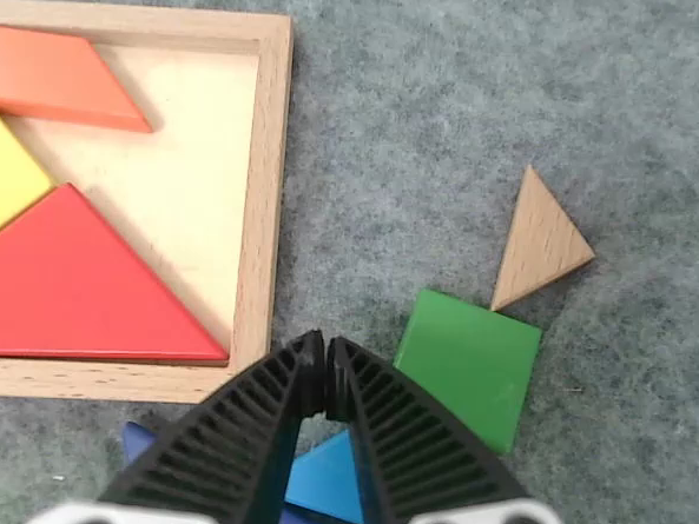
**In the actual world, the orange parallelogram seen at (54, 80) is how far from the green square seen at (472, 363)? Reply in plain English.**
roughly 15 centimeters

**distance from camera to the yellow triangle seen at (1, 176)? Reply in plain English.**
It's 15 centimeters away.

**I'd like the distance from the camera to the red triangle seen at (73, 287). Reply in plain English.**
Its depth is about 15 centimeters.

**Determine the distance from the point at (2, 103) to the red triangle seen at (73, 287). Reply in plain English.**
Roughly 6 centimeters in a straight line.

**Find the depth of the green square seen at (472, 363). Reply in plain English.**
It's about 15 centimeters away.

**Depth reading at the orange parallelogram seen at (54, 80)? Reply in plain English.**
I'd say 16 centimeters.

